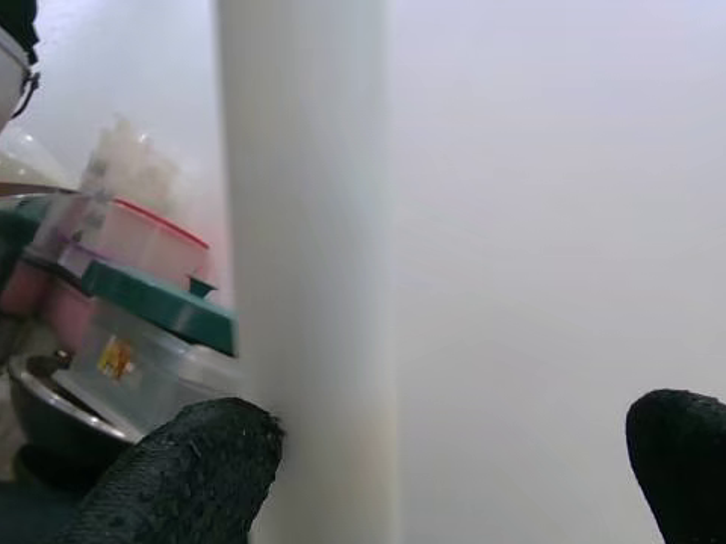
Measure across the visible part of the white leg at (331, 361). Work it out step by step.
Actual size ≈ 2.7 cm
Edges: (241, 364), (394, 360)
Apparent size = √((394 - 241)² + (364 - 360)²) = 153 px
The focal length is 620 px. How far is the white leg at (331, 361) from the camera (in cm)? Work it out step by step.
Distance = focal length × actual size / apparent size = 620 × 2.7 / 153 = 10.9 cm
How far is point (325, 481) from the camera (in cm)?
10.4
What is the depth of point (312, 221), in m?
0.100
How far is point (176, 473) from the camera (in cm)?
7.2
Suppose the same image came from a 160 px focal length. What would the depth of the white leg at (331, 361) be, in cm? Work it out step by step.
Distance = focal length × actual size / apparent size = 160 × 2.7 / 153 = 2.8 cm
